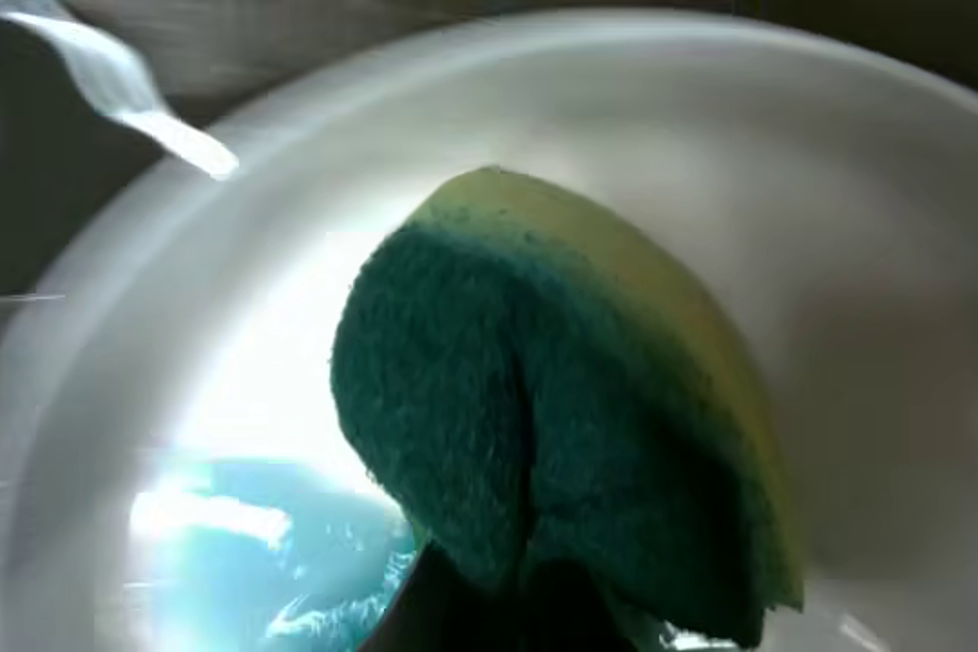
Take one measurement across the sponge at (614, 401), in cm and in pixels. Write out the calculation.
Physical size ≈ 5.5 cm
Edges: (446, 553), (718, 308)
Size in the image = √((718 - 446)² + (553 - 308)²) = 366 px
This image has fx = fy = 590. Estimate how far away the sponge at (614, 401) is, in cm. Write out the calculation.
Depth = focal length · physical size / size in the image = 590 · 5.5 / 366 = 8.9 cm
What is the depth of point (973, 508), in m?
0.104
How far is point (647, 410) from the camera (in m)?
0.083
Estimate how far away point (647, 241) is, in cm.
8.9
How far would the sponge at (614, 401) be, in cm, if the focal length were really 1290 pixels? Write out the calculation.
Depth = focal length · physical size / size in the image = 1290 · 5.5 / 366 = 19.4 cm
